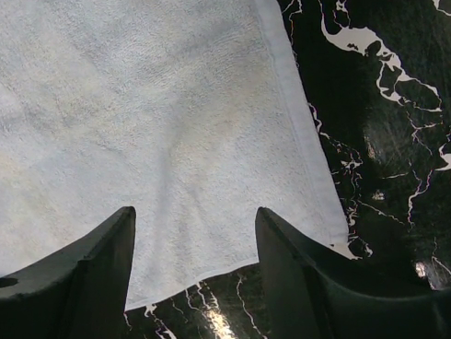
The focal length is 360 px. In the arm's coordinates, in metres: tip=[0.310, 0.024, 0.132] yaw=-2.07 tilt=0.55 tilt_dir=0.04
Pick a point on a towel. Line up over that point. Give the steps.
Towel: pixel (83, 80)
Where the gripper would land: (248, 130)
Offset right in the image ≈ -0.129 m
Offset up in the image ≈ 0.031 m
Image right, in the arm's axes = (cos(yaw), sin(yaw)) = (cos(-2.07), sin(-2.07)) = (-0.479, -0.878)
Image up, in the arm's axes = (-sin(yaw), cos(yaw)) = (0.878, -0.479)
Move = offset right × image right + offset up × image up = -0.129 × (-0.479, -0.878) + 0.031 × (0.878, -0.479) = (0.089, 0.098) m
Target = tip + move = (0.310, 0.024) + (0.089, 0.098) = (0.399, 0.122) m
Length of the move = √(0.089² + 0.098²) = 0.132 m
Lined up before the move (within 0.02 m)? 0.132 ≥ 0.02, so no
